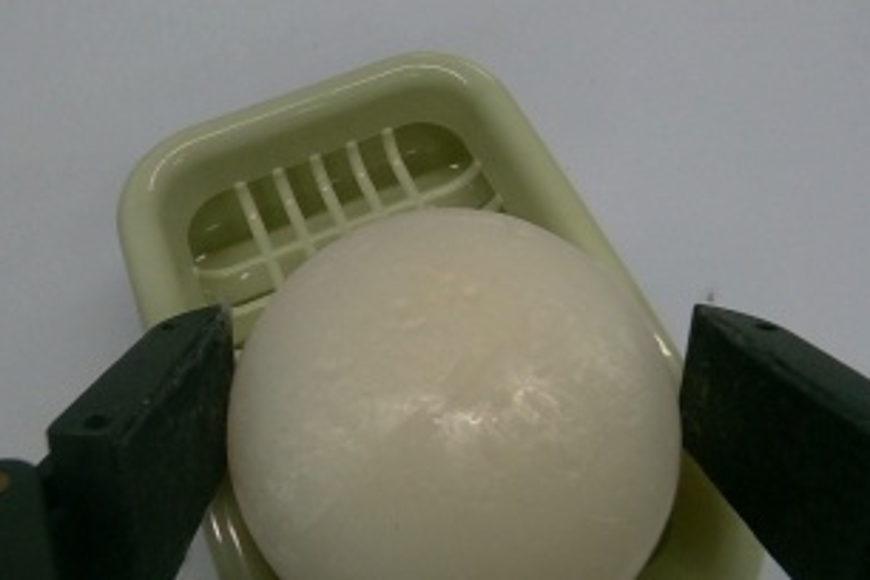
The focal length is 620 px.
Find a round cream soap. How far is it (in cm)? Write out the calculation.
Position in the image: (456, 427)
Edge pixels: (228, 429), (678, 429)
Span in pixels = 678 - 228 = 450 px
True span: about 6.0 cm
Distance from the camera = focal length * true span / span in pixels = 620 * 6.0 / 450 = 8.3 cm
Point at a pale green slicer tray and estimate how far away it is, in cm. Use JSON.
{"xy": [407, 135], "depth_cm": 14.1}
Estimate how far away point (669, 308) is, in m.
0.144
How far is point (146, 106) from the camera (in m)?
0.170
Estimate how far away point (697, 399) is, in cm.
8.8
